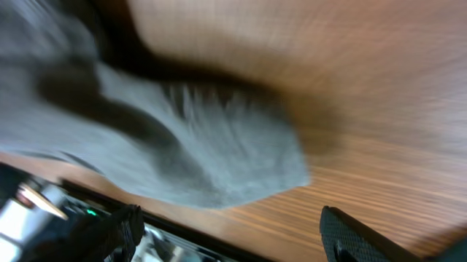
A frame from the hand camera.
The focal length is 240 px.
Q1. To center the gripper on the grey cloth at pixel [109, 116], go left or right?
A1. left

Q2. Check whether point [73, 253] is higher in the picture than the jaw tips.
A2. no

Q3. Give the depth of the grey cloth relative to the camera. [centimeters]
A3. 18.9 centimetres

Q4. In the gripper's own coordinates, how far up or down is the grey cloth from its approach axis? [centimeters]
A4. up 0.3 centimetres

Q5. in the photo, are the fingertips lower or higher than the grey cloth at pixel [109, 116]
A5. lower

